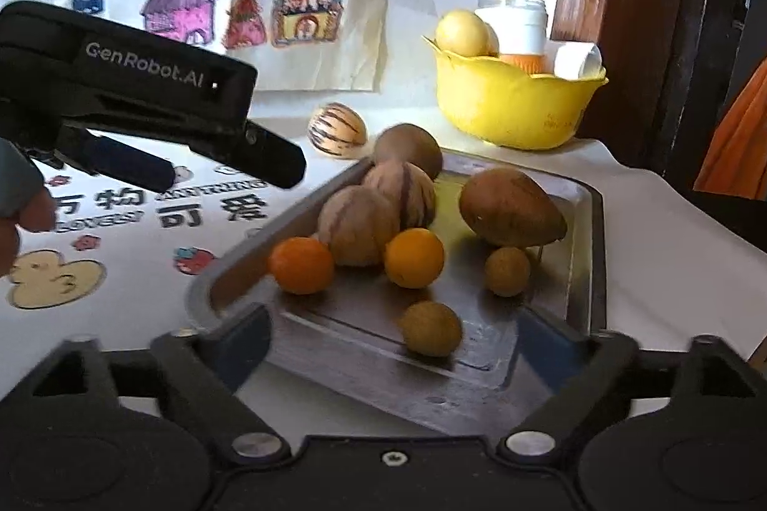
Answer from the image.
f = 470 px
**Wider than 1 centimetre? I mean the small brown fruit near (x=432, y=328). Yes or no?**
yes

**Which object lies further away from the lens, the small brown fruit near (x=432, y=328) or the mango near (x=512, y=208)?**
the mango

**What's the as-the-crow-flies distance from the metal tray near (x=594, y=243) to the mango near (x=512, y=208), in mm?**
69 millimetres

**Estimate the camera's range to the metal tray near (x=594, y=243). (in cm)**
29.9 centimetres

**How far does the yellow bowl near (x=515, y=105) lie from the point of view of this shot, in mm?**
449 millimetres

